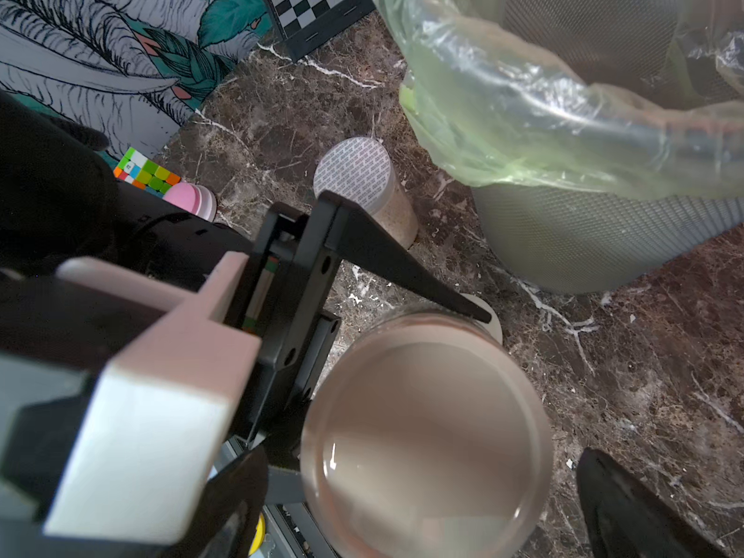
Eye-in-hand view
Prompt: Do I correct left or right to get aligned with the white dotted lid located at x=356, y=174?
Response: left

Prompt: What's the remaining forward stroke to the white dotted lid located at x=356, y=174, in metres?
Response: roughly 0.262 m

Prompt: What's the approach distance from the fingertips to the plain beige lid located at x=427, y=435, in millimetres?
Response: roughly 11 mm

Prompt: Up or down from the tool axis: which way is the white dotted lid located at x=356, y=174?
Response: up

